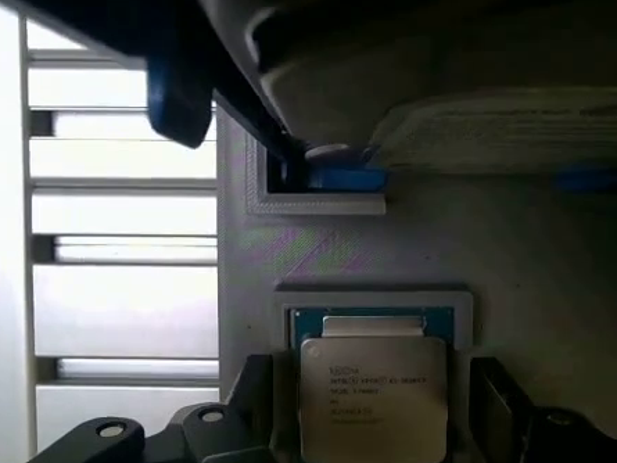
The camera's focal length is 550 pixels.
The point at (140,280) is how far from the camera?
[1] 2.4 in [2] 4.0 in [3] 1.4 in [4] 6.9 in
4
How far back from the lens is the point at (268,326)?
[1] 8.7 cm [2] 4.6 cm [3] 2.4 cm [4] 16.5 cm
4
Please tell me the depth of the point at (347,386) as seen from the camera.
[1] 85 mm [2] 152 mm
2
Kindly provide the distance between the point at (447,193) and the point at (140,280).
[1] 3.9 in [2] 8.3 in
1
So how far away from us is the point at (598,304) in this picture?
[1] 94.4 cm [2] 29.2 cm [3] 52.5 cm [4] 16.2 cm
4
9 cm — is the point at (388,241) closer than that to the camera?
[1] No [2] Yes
1
